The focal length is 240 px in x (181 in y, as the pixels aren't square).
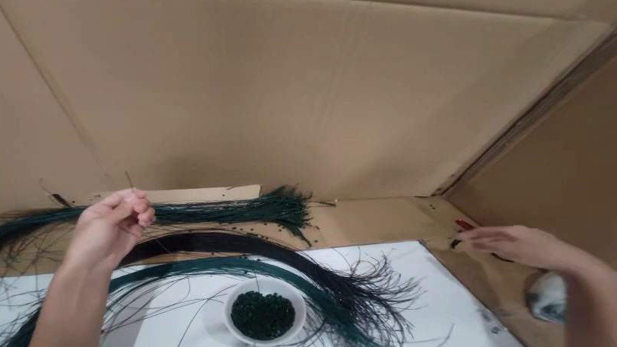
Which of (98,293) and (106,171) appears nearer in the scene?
(98,293)

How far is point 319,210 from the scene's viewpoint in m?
0.59

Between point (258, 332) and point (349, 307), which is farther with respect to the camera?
point (349, 307)

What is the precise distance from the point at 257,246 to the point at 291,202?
0.493ft

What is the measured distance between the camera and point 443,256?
0.54 m

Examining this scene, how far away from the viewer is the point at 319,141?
48.4cm

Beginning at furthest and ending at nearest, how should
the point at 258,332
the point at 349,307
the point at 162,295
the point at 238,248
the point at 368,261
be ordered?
1. the point at 368,261
2. the point at 238,248
3. the point at 349,307
4. the point at 162,295
5. the point at 258,332

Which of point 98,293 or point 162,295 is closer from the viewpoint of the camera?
point 98,293

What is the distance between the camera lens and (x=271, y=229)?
496 mm

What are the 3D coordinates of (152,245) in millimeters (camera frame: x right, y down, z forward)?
(-298, 180, 395)

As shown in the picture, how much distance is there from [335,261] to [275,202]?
20.3cm

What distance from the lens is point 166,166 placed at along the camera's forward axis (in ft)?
1.39

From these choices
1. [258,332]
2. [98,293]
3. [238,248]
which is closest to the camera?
[98,293]

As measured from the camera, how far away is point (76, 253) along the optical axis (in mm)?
190

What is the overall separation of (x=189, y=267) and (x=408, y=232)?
0.49 meters

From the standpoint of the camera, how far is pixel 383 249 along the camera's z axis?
0.52 metres

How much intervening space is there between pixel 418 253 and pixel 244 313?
39.9cm

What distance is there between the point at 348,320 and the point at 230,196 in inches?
16.92

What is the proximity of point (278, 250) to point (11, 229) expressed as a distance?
528 millimetres

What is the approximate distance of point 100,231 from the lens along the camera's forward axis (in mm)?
207

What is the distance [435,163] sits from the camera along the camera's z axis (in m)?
0.63

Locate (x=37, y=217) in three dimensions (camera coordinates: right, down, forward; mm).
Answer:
(-537, 108, 382)

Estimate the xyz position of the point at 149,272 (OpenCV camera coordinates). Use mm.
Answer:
(-274, 225, 347)
